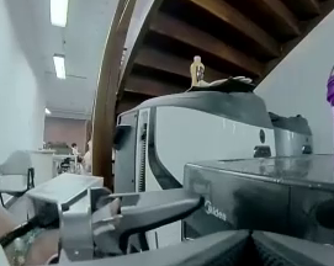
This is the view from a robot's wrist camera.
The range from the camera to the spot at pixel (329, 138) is 109.9cm.
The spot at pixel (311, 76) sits 124.1cm from the camera.
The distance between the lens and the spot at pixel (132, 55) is 134.5cm.
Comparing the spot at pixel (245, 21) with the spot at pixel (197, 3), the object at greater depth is the spot at pixel (245, 21).
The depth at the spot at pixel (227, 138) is 53.7cm.
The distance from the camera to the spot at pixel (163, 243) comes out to 57.2cm.
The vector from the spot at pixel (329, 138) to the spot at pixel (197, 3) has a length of 143.6cm.
